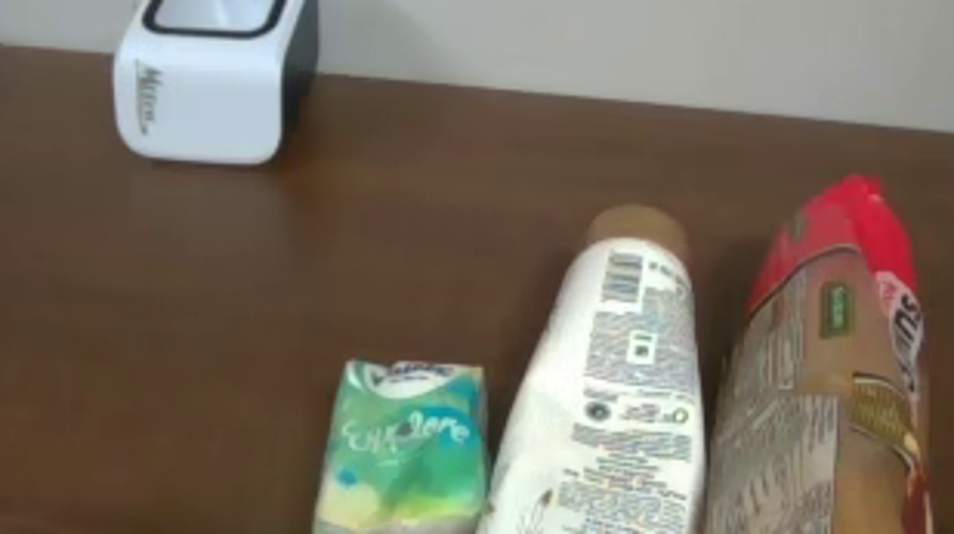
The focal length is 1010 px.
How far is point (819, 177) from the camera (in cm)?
55.0
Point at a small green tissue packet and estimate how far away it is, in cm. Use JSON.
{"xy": [405, 483], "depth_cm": 29.8}
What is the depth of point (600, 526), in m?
0.278
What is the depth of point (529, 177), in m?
0.540
